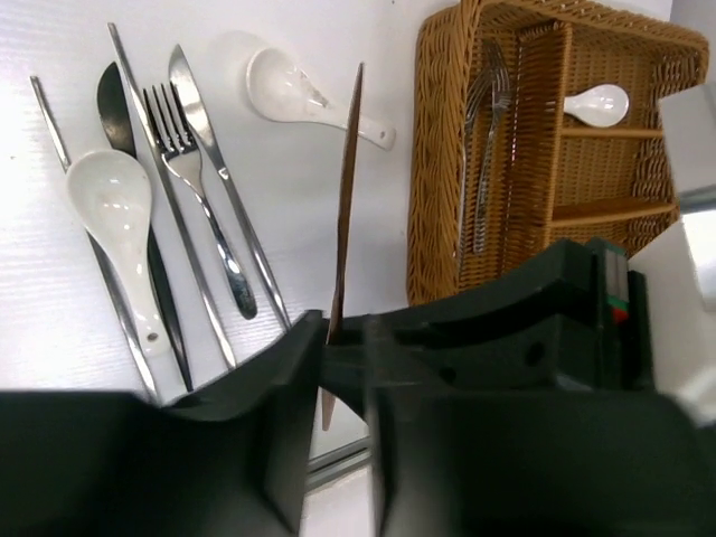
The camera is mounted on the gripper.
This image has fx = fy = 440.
Euclidean the spot at (610,166)–the spot at (636,26) (m): 0.17
camera depth of the spot at (708,118) (m): 0.09
range offset the spot at (150,333) behind the spot at (192,468) (m): 0.23
